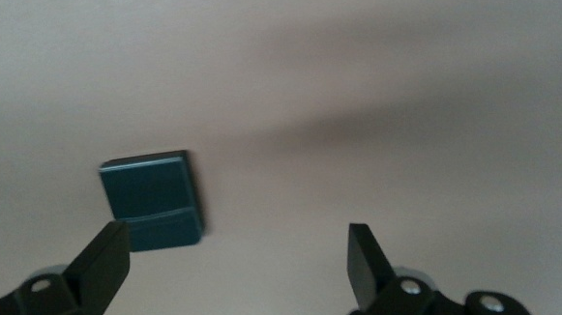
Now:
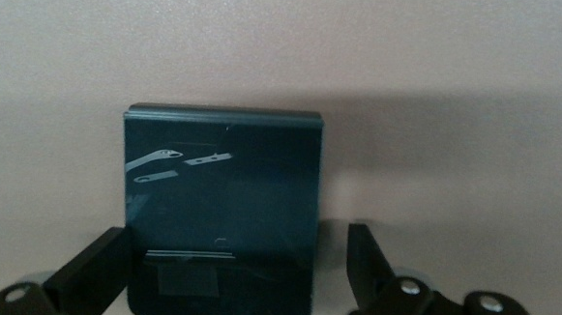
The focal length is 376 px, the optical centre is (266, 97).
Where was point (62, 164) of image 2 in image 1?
[79, 196]
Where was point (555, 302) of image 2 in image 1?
[317, 212]
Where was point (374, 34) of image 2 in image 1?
[201, 113]
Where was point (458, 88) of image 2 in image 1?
[246, 129]
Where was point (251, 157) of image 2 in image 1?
[157, 180]
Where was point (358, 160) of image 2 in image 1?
[211, 169]
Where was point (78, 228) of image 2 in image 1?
[95, 222]
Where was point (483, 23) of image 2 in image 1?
[248, 99]
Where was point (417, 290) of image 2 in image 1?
on the gripper
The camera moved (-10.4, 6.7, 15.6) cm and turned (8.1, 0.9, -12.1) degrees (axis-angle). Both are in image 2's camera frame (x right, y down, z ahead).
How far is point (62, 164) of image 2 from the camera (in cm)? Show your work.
Same point in image 1: (79, 196)
Lens distortion: small
Corrected for the turn = (79, 196) rotated by (-8.1, -0.9, 12.1) degrees = (40, 211)
Disparity in y = 211 - 164 = 47 px
Pixels from centre = 211 - 97 = 114 px
Depth = (focal length · move down - pixels from centre · move ahead) / disparity = (376 · 6.7 - 114 · 15.6) / 47 = (2519.2 - 1778.4) / 47 = 740.8 / 47 = 15.8 cm
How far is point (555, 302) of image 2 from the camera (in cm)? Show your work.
Same point in image 1: (317, 212)
Lens distortion: small
Corrected for the turn = (317, 212) rotated by (-8.1, -0.9, 12.1) degrees = (281, 281)
Disparity in x = 281 - 555 = -274 px
Pixels from centre = 281 - 266 = 15 px
Depth = (focal length · move right - pixels from centre · move ahead) / disparity = (376 · (-10.4) - 15 · 15.6) / (-274) = (-3910.4 - 234) / (-274) = -4144.4 / (-274) = 15.1 cm
